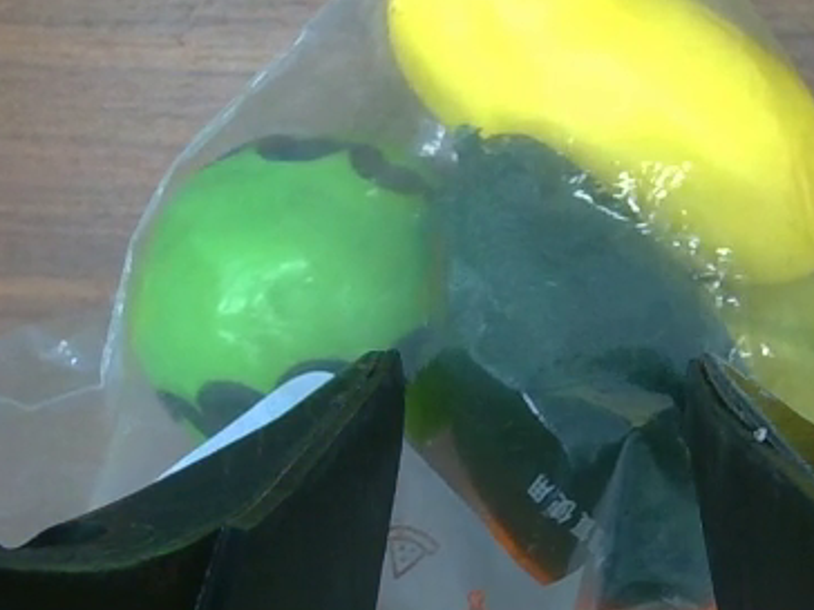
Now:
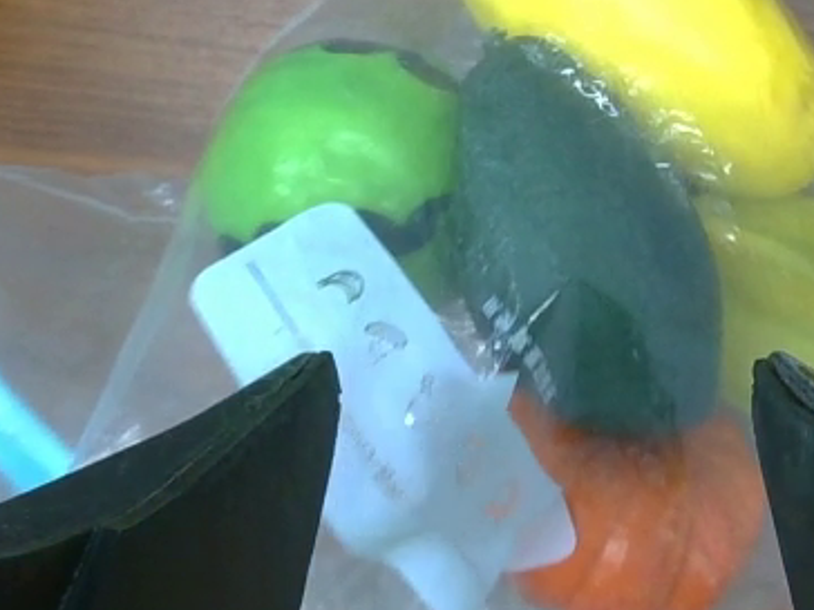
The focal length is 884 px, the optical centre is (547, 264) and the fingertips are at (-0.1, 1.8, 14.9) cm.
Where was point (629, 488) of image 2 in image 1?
out of view
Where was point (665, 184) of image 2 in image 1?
[697, 299]
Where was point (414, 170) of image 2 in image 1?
[388, 299]
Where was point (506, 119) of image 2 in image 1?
[496, 236]
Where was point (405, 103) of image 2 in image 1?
[367, 220]
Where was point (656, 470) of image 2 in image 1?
out of view
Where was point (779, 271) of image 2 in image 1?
out of view
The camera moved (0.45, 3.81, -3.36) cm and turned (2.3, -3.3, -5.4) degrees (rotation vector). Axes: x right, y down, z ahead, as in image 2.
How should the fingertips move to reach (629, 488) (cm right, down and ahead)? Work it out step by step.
Match in image 1: out of view, so can't triangulate
Depth ≈ 20.2 cm
Right of the camera = (x − centre x) × depth ÷ focal length = (629 − 547) × 20.2 ÷ 884 = 1.9 cm
Down from the camera = (y − centre y) × depth ÷ focal length = (488 − 264) × 20.2 ÷ 884 = 5.1 cm
From the fingertips = (right, down, depth) − fingertips = (1.9, 5.1, 20.2) − (-0.1, 1.8, 14.9) = (2.0, 3.3, 5.3) cm
Would closing now pinch that exact spot? no
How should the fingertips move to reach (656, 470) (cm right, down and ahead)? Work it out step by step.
Match in image 1: out of view, so can't triangulate
Depth ≈ 20.4 cm
Right of the camera = (x − centre x) × depth ÷ focal length = (656 − 547) × 20.4 ÷ 884 = 2.5 cm
Down from the camera = (y − centre y) × depth ÷ focal length = (470 − 264) × 20.4 ÷ 884 = 4.8 cm
From the fingertips = (right, down, depth) − fingertips = (2.5, 4.8, 20.4) − (-0.1, 1.8, 14.9) = (2.6, 3.0, 5.5) cm
Would closing now pinch that exact spot? no
